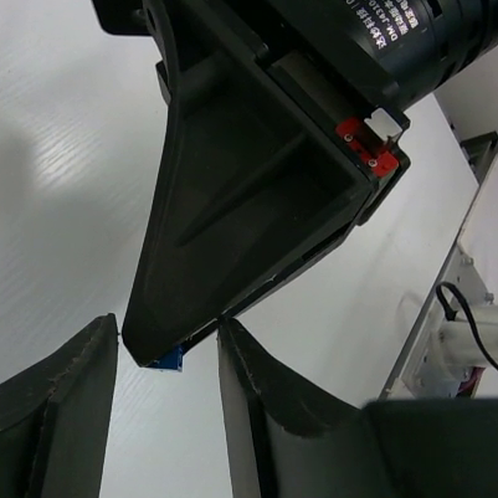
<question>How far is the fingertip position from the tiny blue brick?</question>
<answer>11 mm</answer>
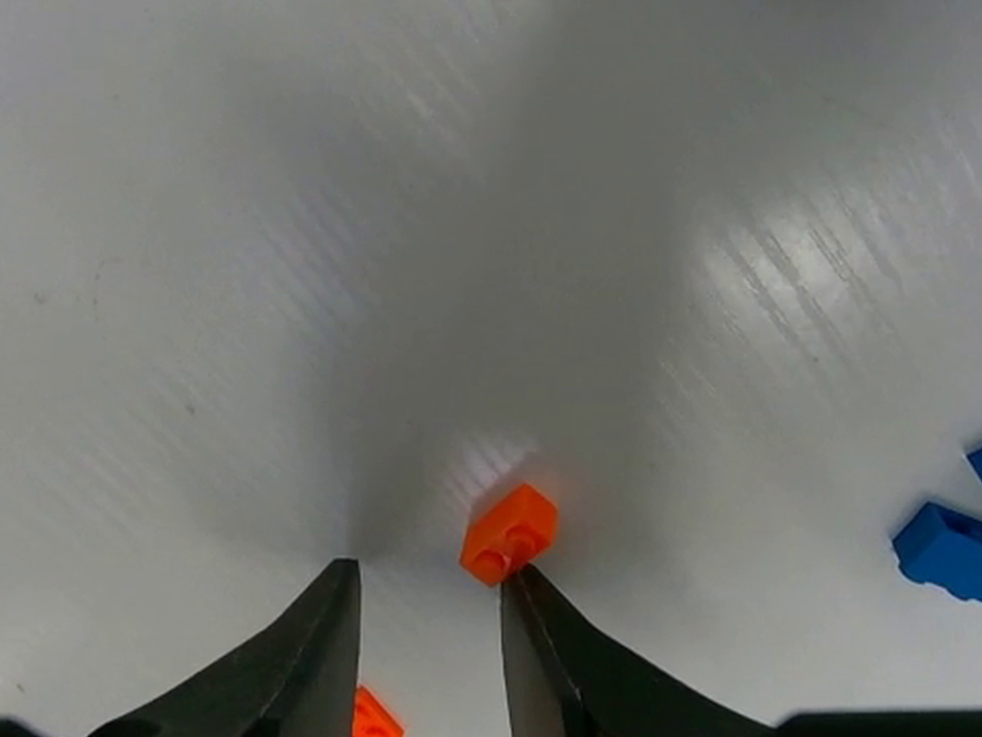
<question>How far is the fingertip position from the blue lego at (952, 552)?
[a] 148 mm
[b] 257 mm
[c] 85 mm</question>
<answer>[c] 85 mm</answer>
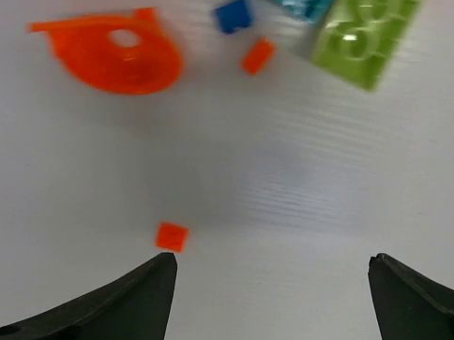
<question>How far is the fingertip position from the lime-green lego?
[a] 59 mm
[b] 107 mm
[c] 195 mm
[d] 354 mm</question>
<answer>[b] 107 mm</answer>
